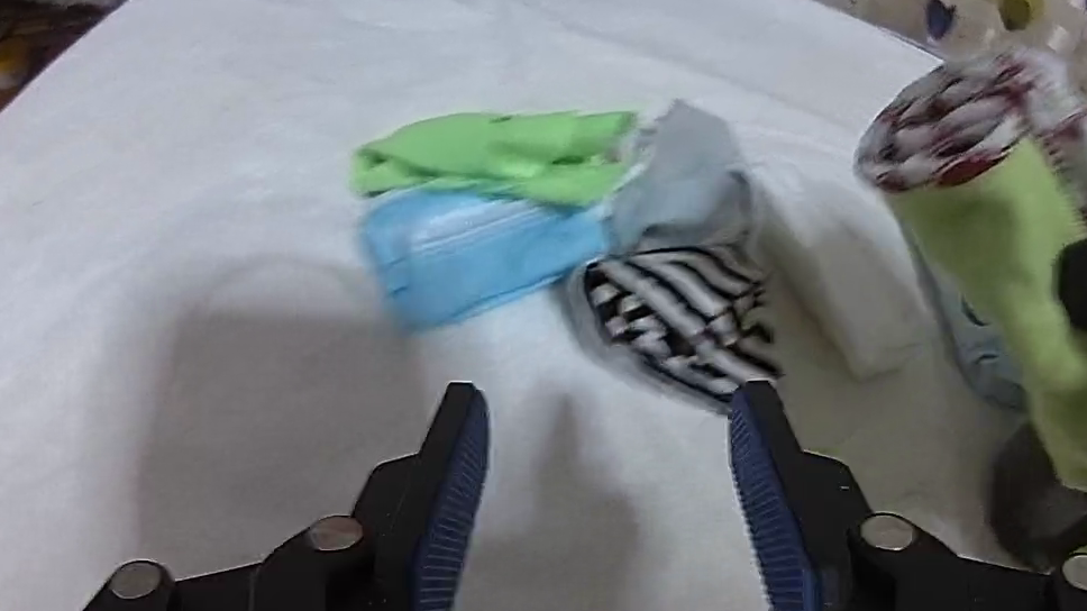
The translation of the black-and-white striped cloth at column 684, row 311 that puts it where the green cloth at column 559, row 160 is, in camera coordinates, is 4 cm left, 5 cm up and 1 cm forward.
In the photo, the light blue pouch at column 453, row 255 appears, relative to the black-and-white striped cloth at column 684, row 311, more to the left.
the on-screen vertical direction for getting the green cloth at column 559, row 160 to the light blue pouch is down
